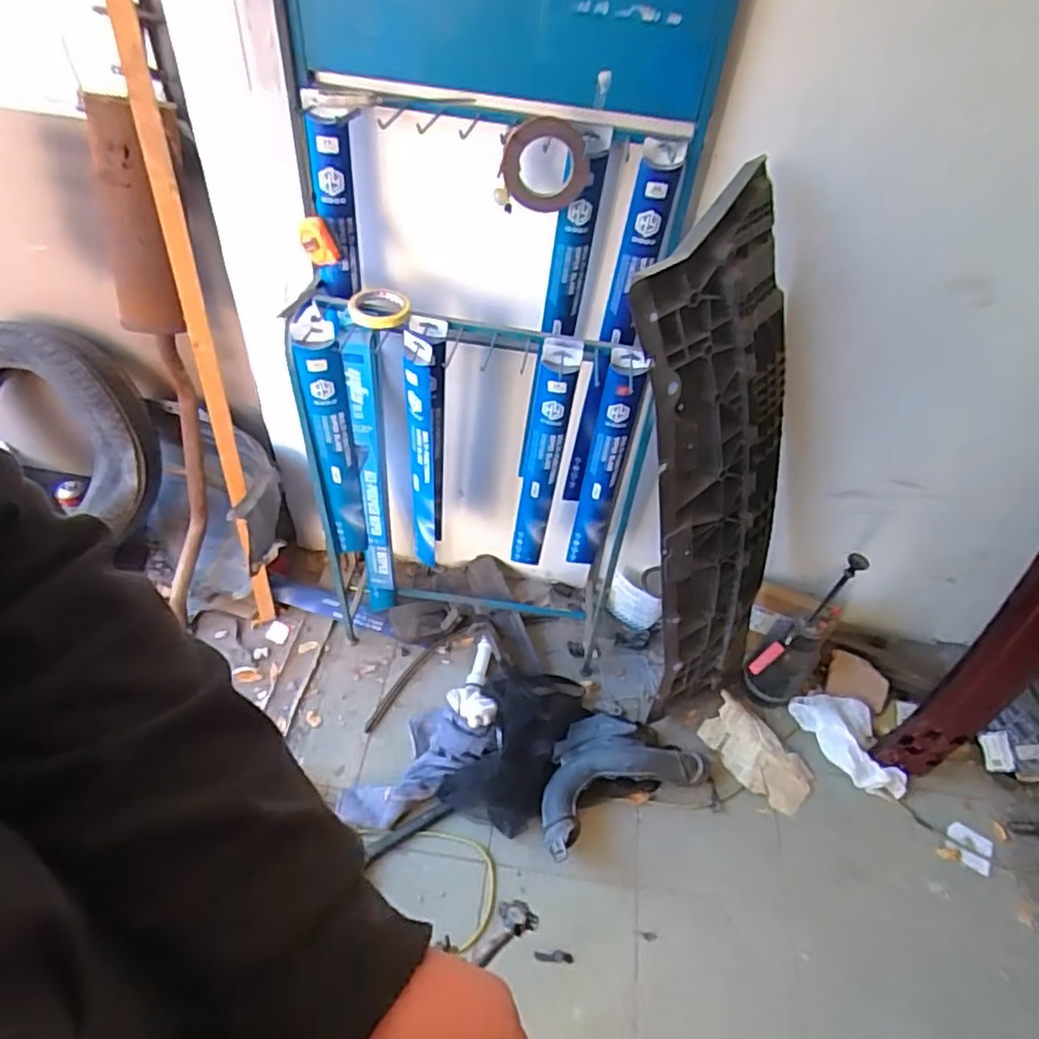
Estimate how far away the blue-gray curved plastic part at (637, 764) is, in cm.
140.0
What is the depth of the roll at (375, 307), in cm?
105.3
